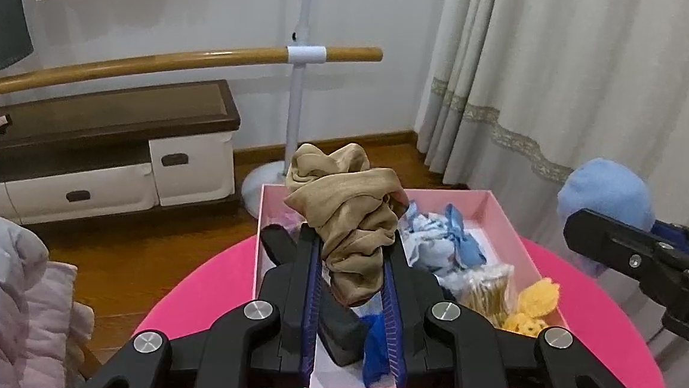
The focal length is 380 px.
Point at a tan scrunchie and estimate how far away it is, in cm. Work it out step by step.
Position in the image: (353, 205)
Edges: (317, 232), (401, 188)
Size in the image = √((401 − 317)² + (232 − 188)²) = 95 px
Real size ≈ 2.9 cm
Depth = focal length × real size ÷ size in the image = 380 × 2.9 ÷ 95 = 11.6 cm
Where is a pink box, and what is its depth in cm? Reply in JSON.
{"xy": [480, 213], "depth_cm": 48.7}
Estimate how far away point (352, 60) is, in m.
1.307
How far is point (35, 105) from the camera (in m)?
1.079
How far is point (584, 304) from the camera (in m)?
0.395
